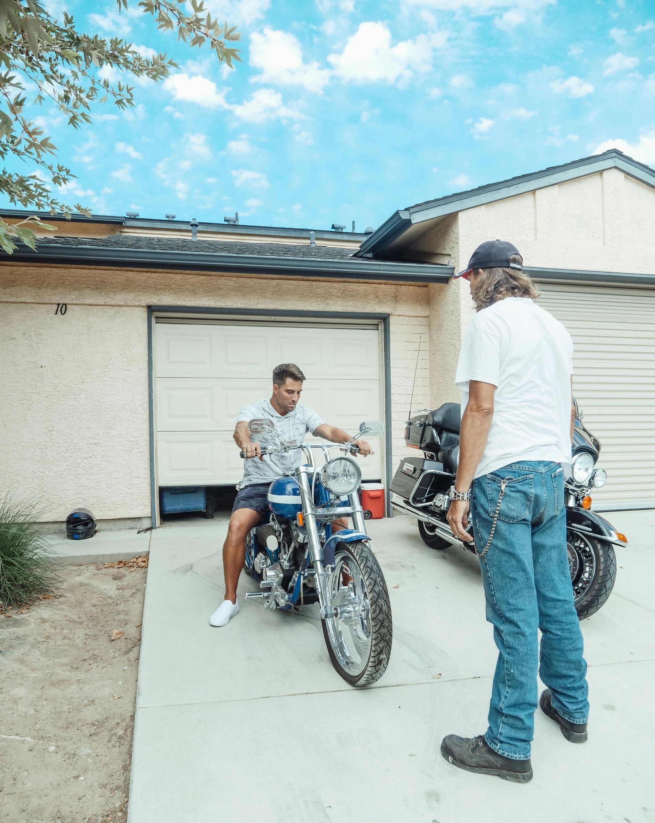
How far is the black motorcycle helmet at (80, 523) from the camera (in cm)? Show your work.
Opposite edges: (80, 507), (80, 540)
True size ≈ 29.5 cm
Size in the image = 540 - 507 = 33 px
Focal length ≈ 560 px
Distance from the camera = focal length · true size / size in the image = 560 · 29.5 / 33 = 500.6 cm
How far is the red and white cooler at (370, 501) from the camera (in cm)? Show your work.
Opposite edges: (372, 482), (372, 519)
True size ≈ 29.5 cm
Size in the image = 519 - 482 = 37 px
Distance from the camera = focal length · true size / size in the image = 560 · 29.5 / 37 = 446.5 cm
